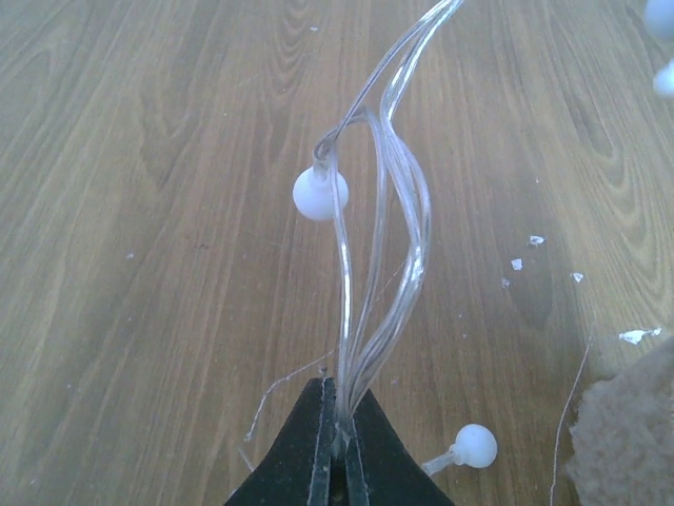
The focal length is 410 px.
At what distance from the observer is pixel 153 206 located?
8.44 inches

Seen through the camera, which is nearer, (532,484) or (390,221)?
(532,484)

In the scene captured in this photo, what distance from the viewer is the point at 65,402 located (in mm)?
164

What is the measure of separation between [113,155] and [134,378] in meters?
0.13

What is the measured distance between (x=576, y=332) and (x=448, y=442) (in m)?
0.08

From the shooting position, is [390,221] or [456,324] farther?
[390,221]

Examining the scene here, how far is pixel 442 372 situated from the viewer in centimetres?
18.1

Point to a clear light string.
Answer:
[388, 200]

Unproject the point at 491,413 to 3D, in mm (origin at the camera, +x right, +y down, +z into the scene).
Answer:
(66, 66, 174)

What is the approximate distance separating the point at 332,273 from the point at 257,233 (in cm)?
4.4

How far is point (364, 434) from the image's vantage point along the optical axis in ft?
0.22

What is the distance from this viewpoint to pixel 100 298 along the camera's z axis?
0.613ft

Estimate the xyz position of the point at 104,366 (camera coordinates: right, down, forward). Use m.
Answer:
(-0.097, 0.046, 0.172)

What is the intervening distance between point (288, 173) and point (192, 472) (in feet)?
0.50

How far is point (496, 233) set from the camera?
221 millimetres

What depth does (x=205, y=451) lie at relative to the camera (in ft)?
0.52

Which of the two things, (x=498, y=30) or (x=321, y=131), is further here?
(x=498, y=30)

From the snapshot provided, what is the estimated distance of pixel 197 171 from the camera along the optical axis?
8.97 inches
